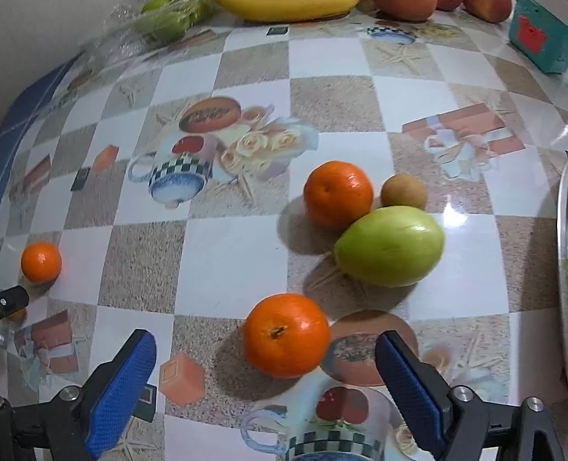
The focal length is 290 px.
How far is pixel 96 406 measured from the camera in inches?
2.19

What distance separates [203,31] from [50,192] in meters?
0.258

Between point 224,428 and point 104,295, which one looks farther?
point 104,295

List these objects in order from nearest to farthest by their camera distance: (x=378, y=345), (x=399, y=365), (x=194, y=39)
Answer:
1. (x=399, y=365)
2. (x=378, y=345)
3. (x=194, y=39)

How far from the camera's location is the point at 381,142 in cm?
18.3

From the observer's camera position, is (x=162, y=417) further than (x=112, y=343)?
No

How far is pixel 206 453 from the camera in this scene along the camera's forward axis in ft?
0.406

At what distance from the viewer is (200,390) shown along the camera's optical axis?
0.459 ft

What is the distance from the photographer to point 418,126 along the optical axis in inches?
7.25

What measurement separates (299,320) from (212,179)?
0.118 metres

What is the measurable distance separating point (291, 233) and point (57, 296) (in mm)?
195

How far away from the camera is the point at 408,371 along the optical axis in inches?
3.18

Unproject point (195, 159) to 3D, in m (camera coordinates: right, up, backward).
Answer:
(-0.064, 0.052, -0.201)

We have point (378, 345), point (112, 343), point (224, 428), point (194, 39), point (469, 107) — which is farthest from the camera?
point (194, 39)

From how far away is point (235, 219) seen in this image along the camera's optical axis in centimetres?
17.9

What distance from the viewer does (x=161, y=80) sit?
253mm

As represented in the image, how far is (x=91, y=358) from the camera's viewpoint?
156mm

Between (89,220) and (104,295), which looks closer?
(104,295)

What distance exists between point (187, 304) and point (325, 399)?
96mm

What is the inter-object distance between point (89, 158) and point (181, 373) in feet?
0.719

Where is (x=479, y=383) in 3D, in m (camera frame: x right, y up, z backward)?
(0.110, -0.080, -0.118)

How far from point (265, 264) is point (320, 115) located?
4.54 inches

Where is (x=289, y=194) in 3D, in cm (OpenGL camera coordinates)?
(0.4, 2.2, -17.9)
